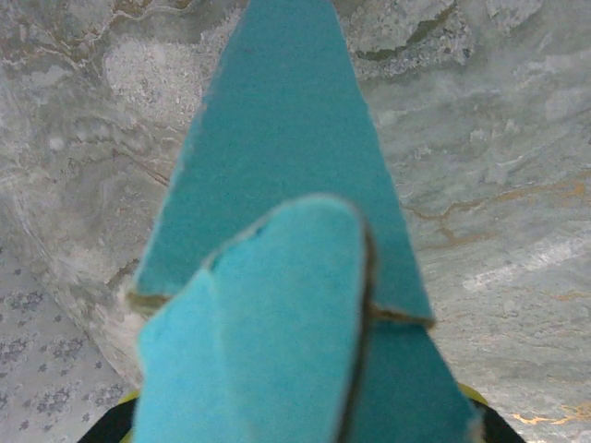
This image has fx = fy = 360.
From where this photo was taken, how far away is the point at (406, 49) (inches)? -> 5 inches
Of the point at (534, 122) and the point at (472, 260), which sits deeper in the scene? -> the point at (472, 260)
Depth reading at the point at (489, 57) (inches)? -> 5 inches
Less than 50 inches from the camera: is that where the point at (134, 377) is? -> yes
